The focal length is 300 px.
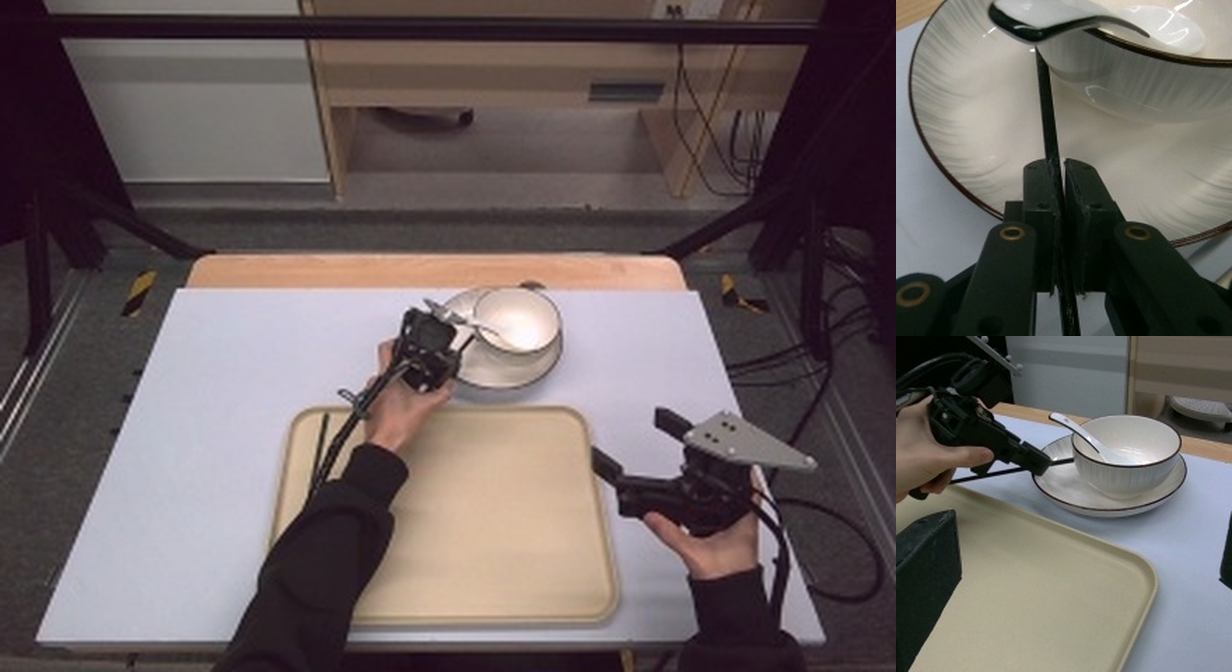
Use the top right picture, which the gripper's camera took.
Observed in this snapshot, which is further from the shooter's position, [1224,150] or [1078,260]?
[1224,150]

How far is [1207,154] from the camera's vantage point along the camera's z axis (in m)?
0.149

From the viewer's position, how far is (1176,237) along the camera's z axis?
11.3cm

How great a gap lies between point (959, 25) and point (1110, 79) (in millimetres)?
105

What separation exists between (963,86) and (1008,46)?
1.51 inches

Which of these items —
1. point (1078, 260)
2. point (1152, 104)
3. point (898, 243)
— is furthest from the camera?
point (898, 243)

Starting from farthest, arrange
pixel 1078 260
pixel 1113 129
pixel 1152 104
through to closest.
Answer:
pixel 1113 129 > pixel 1152 104 > pixel 1078 260

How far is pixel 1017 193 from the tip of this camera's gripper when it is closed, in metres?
0.026

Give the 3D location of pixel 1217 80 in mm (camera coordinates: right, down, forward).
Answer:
(44, -25, 94)

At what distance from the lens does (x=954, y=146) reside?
0.430ft

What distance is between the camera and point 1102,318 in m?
0.118

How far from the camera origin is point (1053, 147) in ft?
0.354

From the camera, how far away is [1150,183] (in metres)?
0.143

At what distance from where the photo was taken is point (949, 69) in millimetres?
153

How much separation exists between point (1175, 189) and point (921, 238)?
11.6 centimetres

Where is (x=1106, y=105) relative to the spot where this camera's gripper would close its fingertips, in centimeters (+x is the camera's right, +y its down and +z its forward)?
(2.2, -3.2, 0.9)

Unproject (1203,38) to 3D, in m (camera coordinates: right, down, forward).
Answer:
(0.066, -0.063, 0.156)

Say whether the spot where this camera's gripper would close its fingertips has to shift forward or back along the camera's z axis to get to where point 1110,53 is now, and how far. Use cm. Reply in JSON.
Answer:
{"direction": "back", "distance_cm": 2.1}

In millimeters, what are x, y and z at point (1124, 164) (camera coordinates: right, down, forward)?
(28, -2, 147)

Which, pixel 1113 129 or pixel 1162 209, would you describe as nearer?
pixel 1162 209

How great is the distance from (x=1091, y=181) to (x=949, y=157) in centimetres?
6.5

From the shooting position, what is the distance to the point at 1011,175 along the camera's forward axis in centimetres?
13.9

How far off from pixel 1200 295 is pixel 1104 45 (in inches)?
2.74

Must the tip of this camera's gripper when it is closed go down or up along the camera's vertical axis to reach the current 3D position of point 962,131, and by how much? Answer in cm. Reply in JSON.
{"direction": "up", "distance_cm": 2.6}

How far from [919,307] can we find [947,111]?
0.110 m

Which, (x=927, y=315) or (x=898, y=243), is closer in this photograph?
(x=927, y=315)

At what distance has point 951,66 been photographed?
153 millimetres
